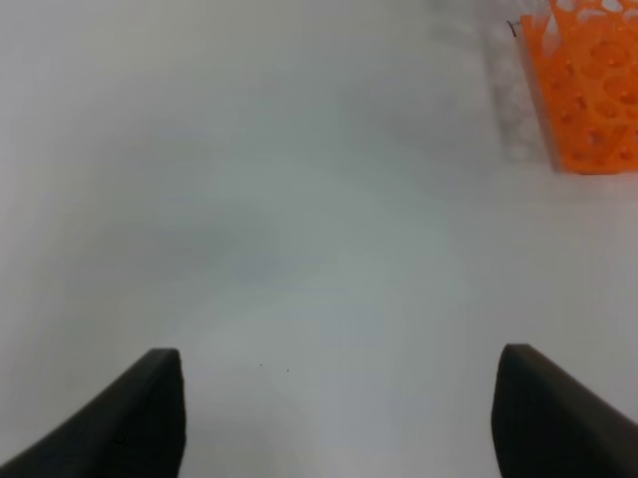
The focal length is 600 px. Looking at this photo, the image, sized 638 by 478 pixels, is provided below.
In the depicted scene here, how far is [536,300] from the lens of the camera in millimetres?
403

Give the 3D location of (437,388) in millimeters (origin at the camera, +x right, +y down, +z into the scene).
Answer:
(72, 93, 370)

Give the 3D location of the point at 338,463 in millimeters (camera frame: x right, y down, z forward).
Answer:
(12, 130, 347)

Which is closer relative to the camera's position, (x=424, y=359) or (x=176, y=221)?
(x=424, y=359)

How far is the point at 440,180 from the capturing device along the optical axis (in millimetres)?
454

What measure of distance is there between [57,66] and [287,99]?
0.196 metres

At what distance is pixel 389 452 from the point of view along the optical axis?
0.350 m

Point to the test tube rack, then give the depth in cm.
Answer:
(588, 90), 45.1 cm

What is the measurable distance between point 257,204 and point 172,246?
0.067 m

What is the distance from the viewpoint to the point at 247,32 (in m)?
0.538

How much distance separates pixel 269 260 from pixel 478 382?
0.157m

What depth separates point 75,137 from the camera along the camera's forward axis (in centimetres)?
47.2

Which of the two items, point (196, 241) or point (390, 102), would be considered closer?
point (196, 241)

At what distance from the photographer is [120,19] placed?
544 millimetres

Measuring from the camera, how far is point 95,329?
387 millimetres

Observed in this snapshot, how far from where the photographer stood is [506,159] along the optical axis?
465 millimetres

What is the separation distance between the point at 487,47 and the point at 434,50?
47 millimetres

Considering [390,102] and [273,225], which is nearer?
[273,225]
